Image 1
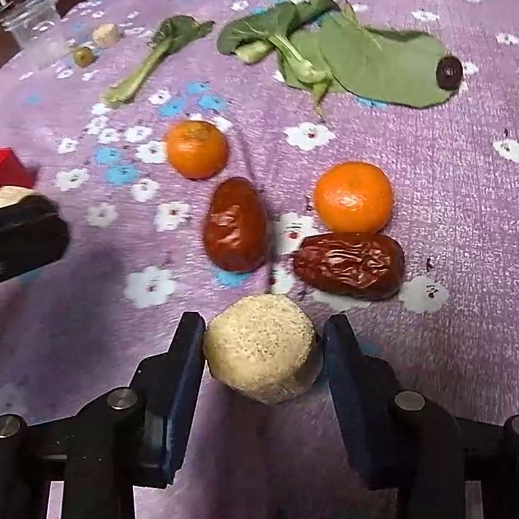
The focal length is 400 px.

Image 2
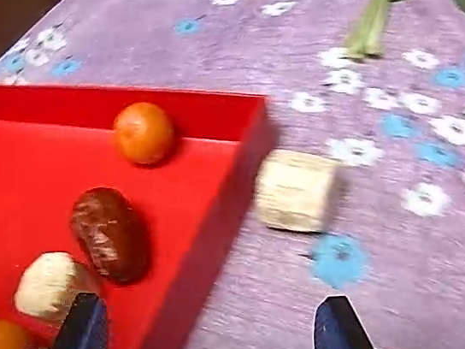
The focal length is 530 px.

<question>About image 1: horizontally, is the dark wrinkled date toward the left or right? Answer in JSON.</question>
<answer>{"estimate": "right"}</answer>
